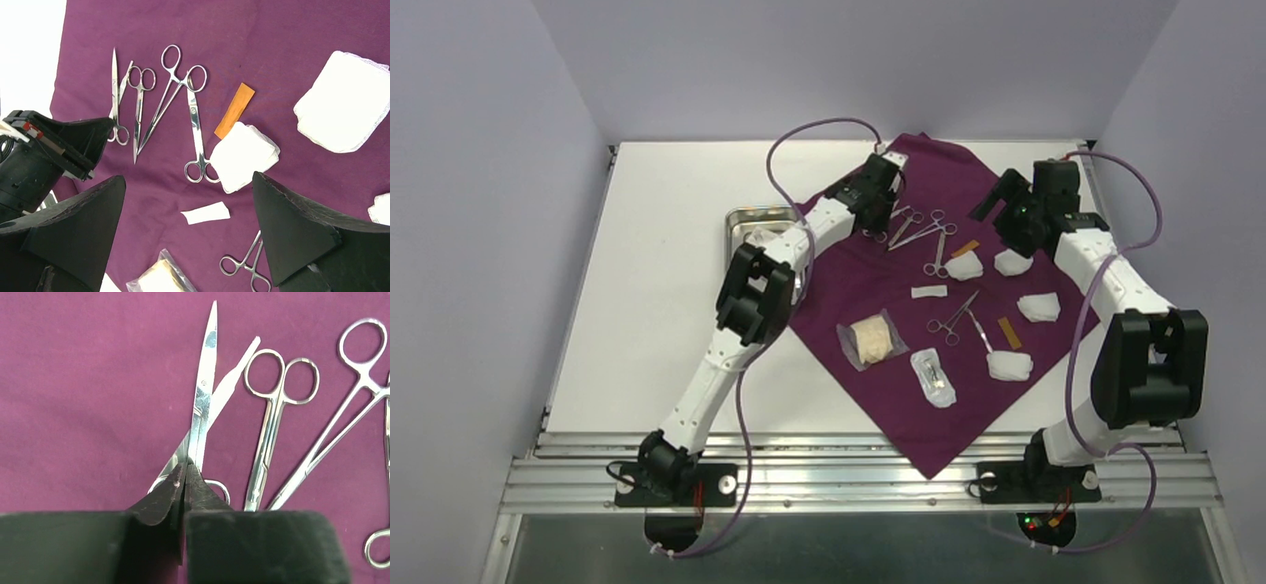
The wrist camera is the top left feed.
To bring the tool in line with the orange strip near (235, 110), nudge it right.
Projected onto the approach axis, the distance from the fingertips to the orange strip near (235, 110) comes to 4.4 inches.
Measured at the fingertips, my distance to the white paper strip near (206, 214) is 6.5 inches.
